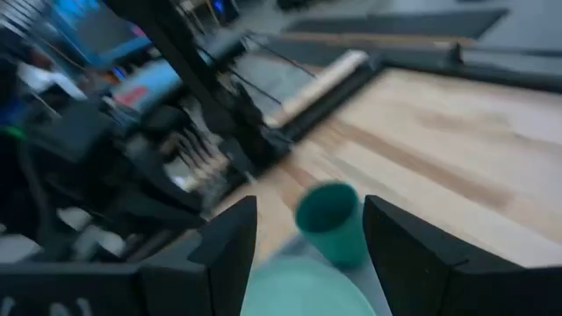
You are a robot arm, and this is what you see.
Determine whether the cup near (328, 220) is within 6.5 inches of the end-effector fingertips. (yes/no) No.
